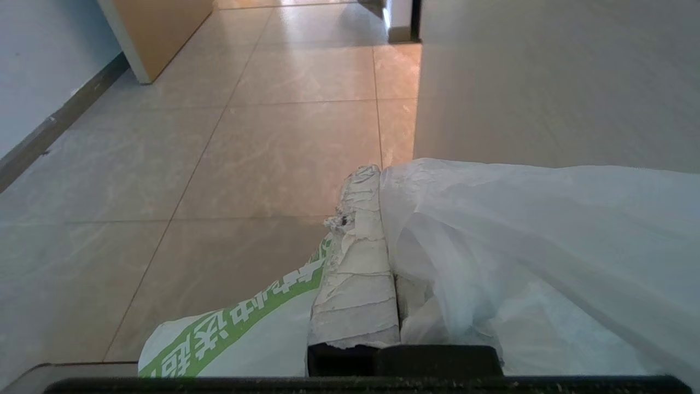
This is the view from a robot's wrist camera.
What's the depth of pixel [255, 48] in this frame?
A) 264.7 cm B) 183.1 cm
B) 183.1 cm
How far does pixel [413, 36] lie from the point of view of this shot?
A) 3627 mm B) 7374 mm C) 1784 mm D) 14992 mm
C) 1784 mm
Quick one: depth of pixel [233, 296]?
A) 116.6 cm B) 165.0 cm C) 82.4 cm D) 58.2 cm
C) 82.4 cm
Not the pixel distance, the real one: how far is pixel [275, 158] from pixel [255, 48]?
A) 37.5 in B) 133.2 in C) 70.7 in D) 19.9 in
A) 37.5 in
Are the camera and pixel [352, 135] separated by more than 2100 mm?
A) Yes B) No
B) No
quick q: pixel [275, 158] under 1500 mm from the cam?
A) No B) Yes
B) Yes
